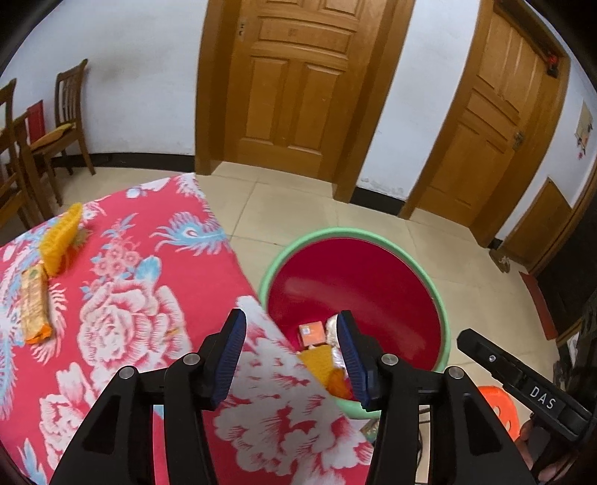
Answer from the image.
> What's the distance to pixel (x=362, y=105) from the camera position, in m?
1.02
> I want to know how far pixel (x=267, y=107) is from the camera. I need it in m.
1.19
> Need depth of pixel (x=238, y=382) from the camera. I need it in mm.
151
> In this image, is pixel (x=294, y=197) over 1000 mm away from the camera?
yes
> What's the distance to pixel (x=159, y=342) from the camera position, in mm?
156
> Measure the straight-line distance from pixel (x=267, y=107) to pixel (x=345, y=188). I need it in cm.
69
